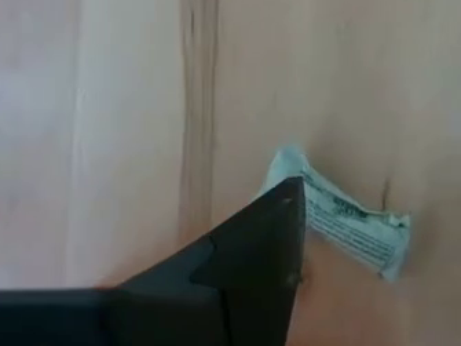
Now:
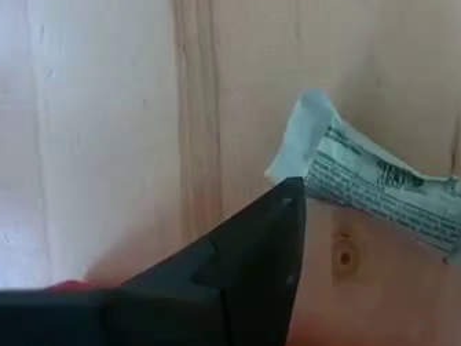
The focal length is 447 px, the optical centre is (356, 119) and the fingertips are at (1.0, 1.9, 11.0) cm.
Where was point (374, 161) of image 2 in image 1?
[331, 198]
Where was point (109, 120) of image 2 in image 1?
[128, 165]
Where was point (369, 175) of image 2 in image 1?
[326, 207]
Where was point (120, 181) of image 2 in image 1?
[131, 212]
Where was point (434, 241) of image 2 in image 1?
[371, 259]
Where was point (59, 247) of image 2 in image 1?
[75, 266]
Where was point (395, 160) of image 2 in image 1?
[346, 197]
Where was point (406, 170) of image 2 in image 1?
[354, 205]
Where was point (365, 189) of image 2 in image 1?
[323, 216]
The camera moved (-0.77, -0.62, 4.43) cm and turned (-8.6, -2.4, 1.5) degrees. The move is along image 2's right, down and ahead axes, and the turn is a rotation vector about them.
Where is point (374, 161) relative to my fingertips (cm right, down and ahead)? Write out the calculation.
Match in image 1: (331, 198)
Lens distortion: small
Corrected for the turn = (331, 198) rotated by (8.6, 2.4, -1.5) degrees = (351, 130)
Disparity in y = 130 − 161 = -31 px
Pixels from centre = 130 − 119 = 11 px
Depth = (focal length × move down − pixels from centre × move ahead) ÷ disparity = (447 × (-0.62) − 11 × 4.43) ÷ (-31) = (-277.14 − 48.73) ÷ (-31) = -325.87 ÷ (-31) = 10.5 cm
Right of the camera = (x − centre x) × depth ÷ focal length = (374 − 356) × 10.5 ÷ 447 = 0.4 cm
Down from the camera = (y − centre y) × depth ÷ focal length = (161 − 119) × 10.5 ÷ 447 = 1.0 cm
From the fingertips = (right, down, depth) − fingertips = (0.4, 1.0, 10.5) − (1.0, 1.9, 11.0) = (-0.6, -0.9, -0.5) cm
Between the fingers? maybe
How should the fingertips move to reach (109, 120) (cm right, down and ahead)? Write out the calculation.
Match in image 1: (128, 165)
Lens distortion: small
Corrected for the turn = (128, 165) rotated by (8.6, 2.4, -1.5) degrees = (153, 103)
Disparity in x = 153 − 109 = 44 px
Pixels from centre = 153 − 356 = -203 px
Depth = (focal length × move right − pixels from centre × move ahead) ÷ disparity = (447 × (-0.77) − (-203) × 4.43) ÷ 44 = (-344.19 − (-899.29)) ÷ 44 = 555.1 ÷ 44 = 12.6 cm
Right of the camera = (x − centre x) × depth ÷ focal length = (109 − 356) × 12.6 ÷ 447 = -7.0 cm
Down from the camera = (y − centre y) × depth ÷ focal length = (120 − 119) × 12.6 ÷ 447 = 0.0 cm
From the fingertips = (right, down, depth) − fingertips = (-7.0, 0.0, 12.6) − (1.0, 1.9, 11.0) = (-8.0, -1.9, 1.6) cm
Between the fingers? no
